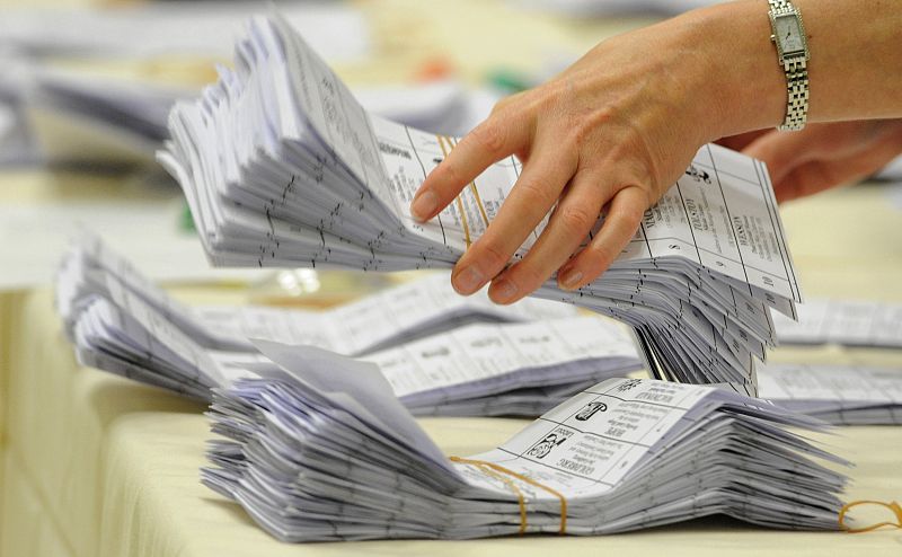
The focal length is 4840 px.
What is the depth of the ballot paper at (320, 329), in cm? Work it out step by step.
Edges: (61, 261), (563, 316)
True size ≈ 22.7 cm
Size in pixels = √((563 - 61)² + (316 - 261)²) = 505 px
Depth = focal length × true size / size in pixels = 4840 × 22.7 / 505 = 217.6 cm
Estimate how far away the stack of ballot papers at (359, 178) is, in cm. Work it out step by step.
Edges: (169, 117), (799, 303)
True size ≈ 26.9 cm
Size in pixels = √((799 - 169)² + (303 - 117)²) = 657 px
Depth = focal length × true size / size in pixels = 4840 × 26.9 / 657 = 198.2 cm
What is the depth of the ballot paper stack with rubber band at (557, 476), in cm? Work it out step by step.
Edges: (209, 444), (844, 505)
True size ≈ 25.1 cm
Size in pixels = √((844 - 209)² + (505 - 444)²) = 638 px
Depth = focal length × true size / size in pixels = 4840 × 25.1 / 638 = 190.4 cm
